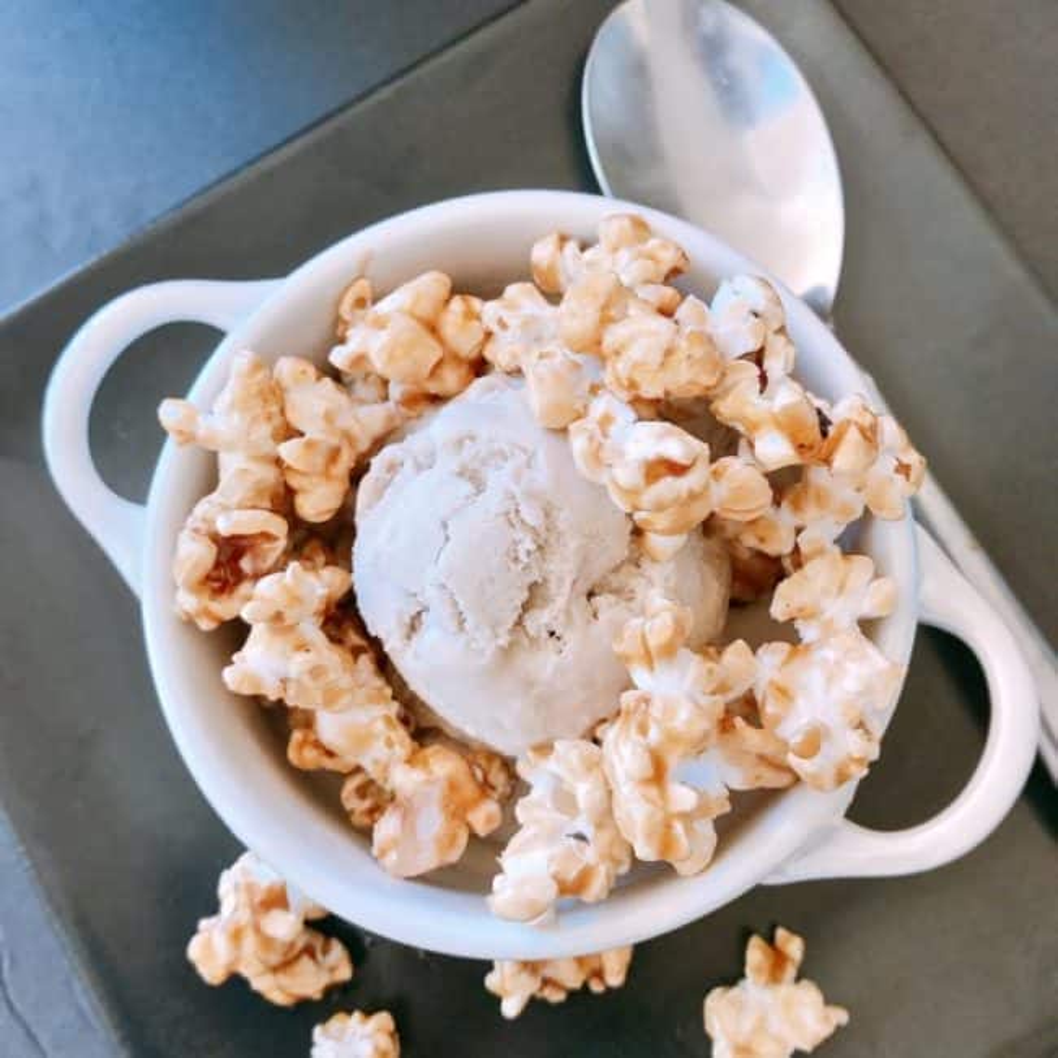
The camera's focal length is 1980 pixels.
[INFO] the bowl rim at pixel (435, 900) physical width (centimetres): 11.2
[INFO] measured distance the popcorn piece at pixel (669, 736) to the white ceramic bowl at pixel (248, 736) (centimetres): 7.2
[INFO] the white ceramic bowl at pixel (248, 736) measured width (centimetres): 15.5
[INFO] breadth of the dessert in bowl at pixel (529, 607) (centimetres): 15.1
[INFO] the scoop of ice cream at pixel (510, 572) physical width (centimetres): 5.0
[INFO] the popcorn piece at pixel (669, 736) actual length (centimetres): 3.5
